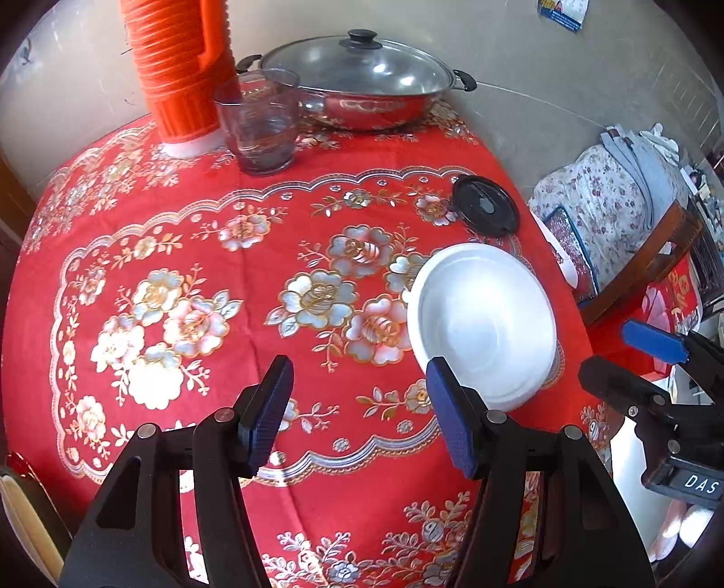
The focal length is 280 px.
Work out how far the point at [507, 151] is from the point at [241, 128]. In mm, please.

797

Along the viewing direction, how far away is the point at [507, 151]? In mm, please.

685

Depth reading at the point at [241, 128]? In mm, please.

203

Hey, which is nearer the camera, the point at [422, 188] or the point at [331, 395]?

point at [331, 395]

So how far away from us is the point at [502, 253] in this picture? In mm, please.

207

